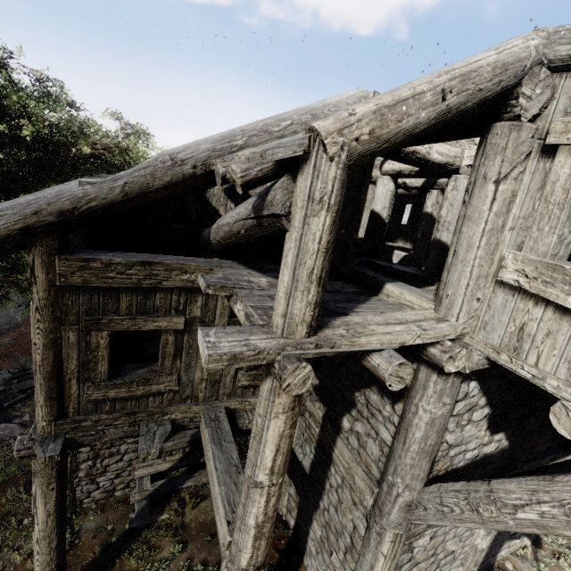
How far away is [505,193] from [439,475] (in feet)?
12.9

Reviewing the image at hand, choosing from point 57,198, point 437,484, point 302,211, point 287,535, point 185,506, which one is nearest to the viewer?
point 302,211

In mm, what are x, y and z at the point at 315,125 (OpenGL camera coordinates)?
(215, 1151, -2053)

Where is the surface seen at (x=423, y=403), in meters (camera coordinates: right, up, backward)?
(1.75, -1.50, -3.62)

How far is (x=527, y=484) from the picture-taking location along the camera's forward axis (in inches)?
109

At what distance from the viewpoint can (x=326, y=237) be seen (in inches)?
89.3

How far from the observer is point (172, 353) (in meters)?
4.75

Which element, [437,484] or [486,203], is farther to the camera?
[437,484]

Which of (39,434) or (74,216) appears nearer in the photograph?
(74,216)

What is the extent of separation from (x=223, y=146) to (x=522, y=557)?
10.6 meters

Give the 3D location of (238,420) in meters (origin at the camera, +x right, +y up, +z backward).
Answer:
(-0.88, -2.53, -5.34)

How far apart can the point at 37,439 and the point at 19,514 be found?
557 cm

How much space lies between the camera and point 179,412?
516cm

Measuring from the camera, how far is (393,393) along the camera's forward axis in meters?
4.17

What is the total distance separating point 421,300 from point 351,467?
3106 mm

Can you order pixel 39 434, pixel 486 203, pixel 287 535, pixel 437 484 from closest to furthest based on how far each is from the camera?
pixel 486 203 < pixel 437 484 < pixel 39 434 < pixel 287 535

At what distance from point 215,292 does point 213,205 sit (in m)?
5.82

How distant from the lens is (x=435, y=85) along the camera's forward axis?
2268 mm

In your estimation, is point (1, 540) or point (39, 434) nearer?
point (39, 434)

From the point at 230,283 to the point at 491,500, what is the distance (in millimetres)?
3743

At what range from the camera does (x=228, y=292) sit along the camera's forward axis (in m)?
3.62

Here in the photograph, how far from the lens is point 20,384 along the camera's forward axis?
40.3 feet

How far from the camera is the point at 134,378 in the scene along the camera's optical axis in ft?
15.4
